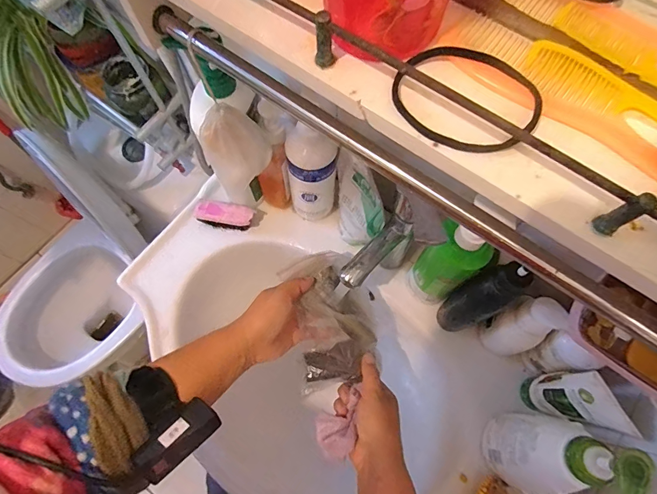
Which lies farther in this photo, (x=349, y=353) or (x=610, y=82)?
(x=349, y=353)

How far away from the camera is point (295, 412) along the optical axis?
0.528 metres

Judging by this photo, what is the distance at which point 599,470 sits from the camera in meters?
0.327

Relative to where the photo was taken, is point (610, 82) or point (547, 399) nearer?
point (610, 82)

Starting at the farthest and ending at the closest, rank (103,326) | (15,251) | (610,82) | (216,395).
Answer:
(15,251), (103,326), (216,395), (610,82)

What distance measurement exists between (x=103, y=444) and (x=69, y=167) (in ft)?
2.695

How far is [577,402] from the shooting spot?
421mm

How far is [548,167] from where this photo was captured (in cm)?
22.0

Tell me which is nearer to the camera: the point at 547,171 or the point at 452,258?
the point at 547,171

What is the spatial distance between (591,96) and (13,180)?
1576 mm

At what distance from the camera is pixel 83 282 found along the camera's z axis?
4.061ft

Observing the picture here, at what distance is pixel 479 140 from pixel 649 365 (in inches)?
11.35

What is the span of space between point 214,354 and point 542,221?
13.16 inches

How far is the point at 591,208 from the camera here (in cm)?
21.0

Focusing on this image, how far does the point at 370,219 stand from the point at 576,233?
1.040 ft

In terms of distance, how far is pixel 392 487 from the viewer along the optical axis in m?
0.392

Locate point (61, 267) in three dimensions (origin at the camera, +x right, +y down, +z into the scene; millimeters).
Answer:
(-802, 62, 1165)

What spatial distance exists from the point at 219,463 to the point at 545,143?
20.29 inches

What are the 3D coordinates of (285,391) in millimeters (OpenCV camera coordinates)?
(-59, 198, 532)

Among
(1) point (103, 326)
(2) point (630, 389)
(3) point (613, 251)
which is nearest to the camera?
(3) point (613, 251)

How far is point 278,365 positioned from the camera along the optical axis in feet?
1.751

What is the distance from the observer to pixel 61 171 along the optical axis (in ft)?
3.000

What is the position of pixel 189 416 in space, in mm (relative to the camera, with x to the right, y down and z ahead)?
(-127, 154, 355)
